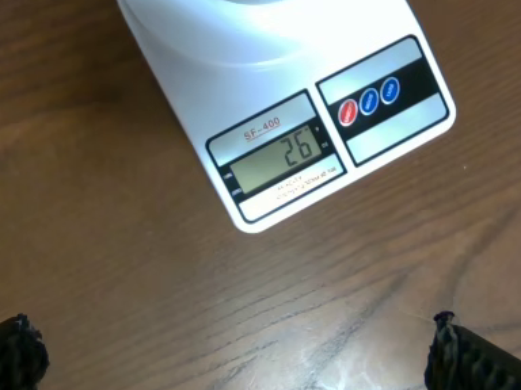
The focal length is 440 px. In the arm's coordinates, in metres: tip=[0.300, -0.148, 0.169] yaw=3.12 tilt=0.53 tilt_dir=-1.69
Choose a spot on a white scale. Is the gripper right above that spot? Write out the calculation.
White scale: pixel (300, 79)
Where the gripper would land: (223, 268)
Error right in the picture: about 0.044 m
Error up in the picture: about 0.112 m
Picture right, in the arm's axes = (cos(yaw), sin(yaw)) = (cos(3.12), sin(3.12)) = (-1.000, 0.022)
Picture up, in the arm's axes = (-sin(yaw), cos(yaw)) = (-0.022, -1.000)
Move = error right * picture right + error up * picture up = 0.044 * (-1.000, 0.022) + 0.112 * (-0.022, -1.000) = (-0.046, -0.111) m
New position = tip + move = (0.300, -0.148) + (-0.046, -0.111) = (0.254, -0.259) m
Distance to move = sqrt((-0.046)^2 + (-0.111)^2) = 0.120 m
Lined up (within 0.02 m)? 0.120 >= 0.02, so no
